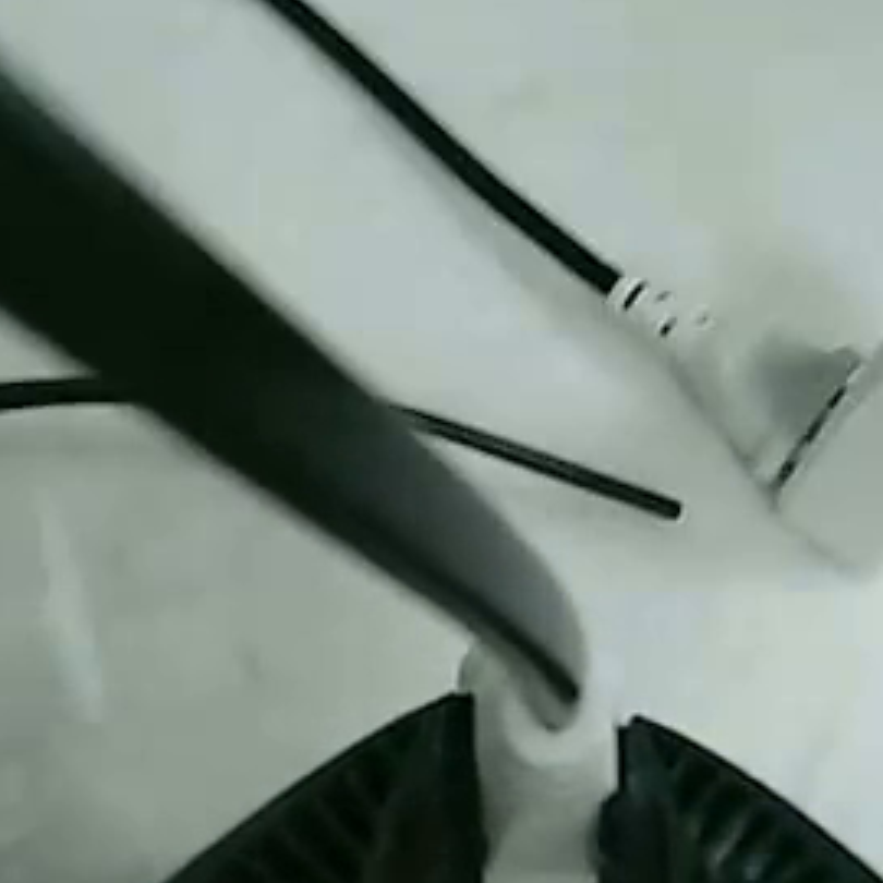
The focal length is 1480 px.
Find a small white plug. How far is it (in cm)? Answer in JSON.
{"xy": [534, 829], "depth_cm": 12.6}
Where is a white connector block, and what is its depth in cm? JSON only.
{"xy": [868, 426], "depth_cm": 20.2}
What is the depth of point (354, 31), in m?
0.26
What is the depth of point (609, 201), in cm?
25.7
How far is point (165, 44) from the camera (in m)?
0.25
